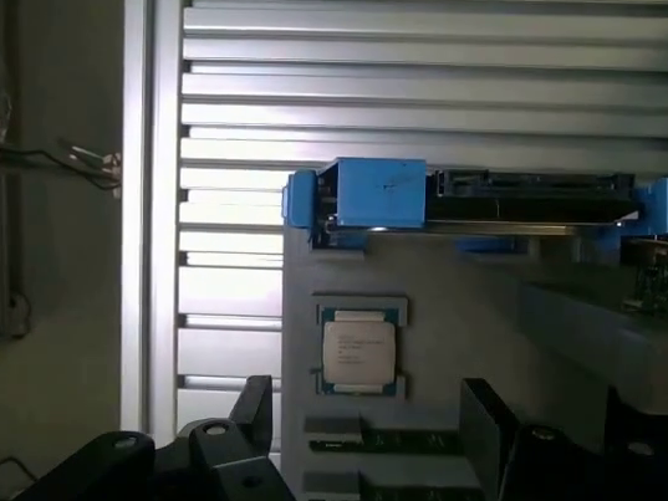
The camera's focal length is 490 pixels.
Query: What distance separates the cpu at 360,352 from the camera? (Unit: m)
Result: around 0.289 m
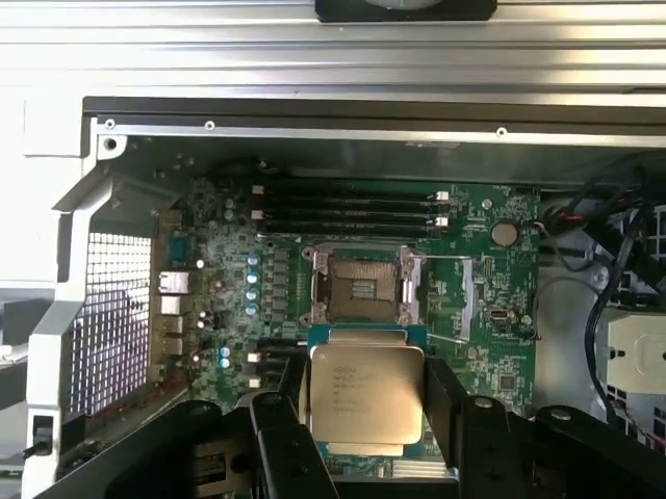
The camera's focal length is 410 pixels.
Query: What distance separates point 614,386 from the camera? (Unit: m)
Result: around 0.251 m
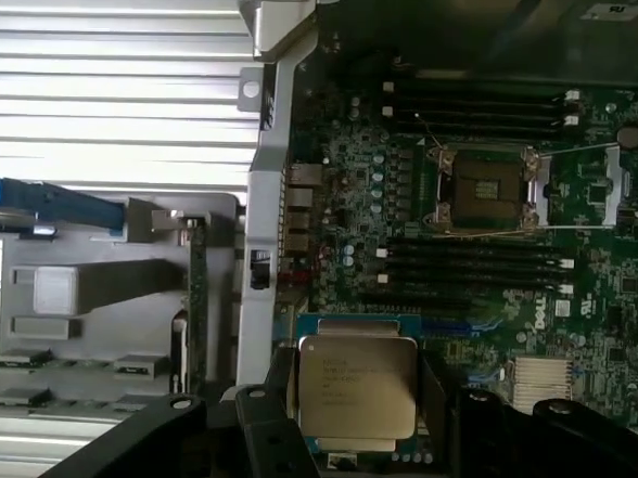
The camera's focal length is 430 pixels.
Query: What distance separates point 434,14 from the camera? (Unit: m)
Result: around 0.256 m
